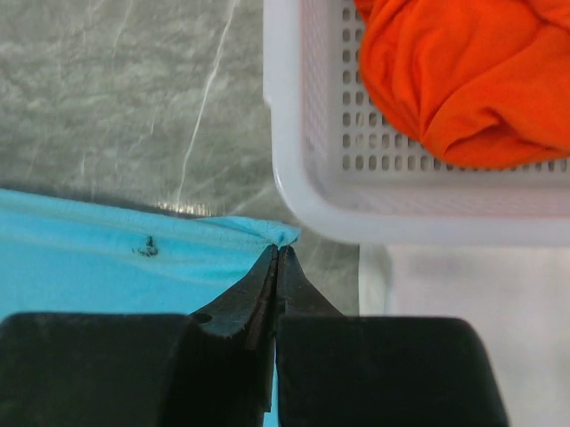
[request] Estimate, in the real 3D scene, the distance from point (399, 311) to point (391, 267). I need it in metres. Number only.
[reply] 0.03
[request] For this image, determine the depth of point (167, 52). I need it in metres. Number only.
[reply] 0.26
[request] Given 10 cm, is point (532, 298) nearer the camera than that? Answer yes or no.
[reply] no
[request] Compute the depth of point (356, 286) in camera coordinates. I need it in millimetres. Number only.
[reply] 256
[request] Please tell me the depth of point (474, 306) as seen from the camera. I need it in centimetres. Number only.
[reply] 23
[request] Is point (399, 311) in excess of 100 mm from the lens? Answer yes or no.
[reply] yes
